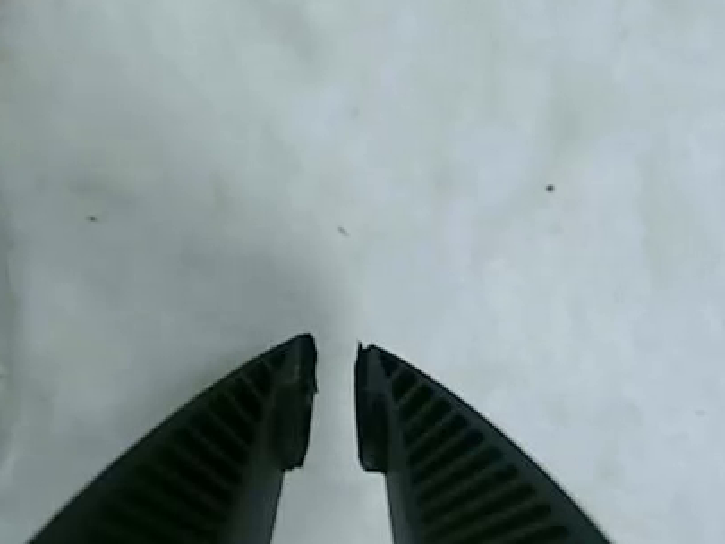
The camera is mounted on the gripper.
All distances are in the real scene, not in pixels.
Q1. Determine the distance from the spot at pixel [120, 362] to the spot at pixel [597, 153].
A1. About 9 centimetres apart.

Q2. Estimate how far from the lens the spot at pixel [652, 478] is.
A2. It's about 15 centimetres away.

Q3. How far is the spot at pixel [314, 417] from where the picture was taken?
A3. I'd estimate 13 centimetres.

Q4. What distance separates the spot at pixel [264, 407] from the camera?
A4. Approximately 11 centimetres.

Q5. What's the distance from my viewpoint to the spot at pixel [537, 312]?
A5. Its depth is about 14 centimetres.

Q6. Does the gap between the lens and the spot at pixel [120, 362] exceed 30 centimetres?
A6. no

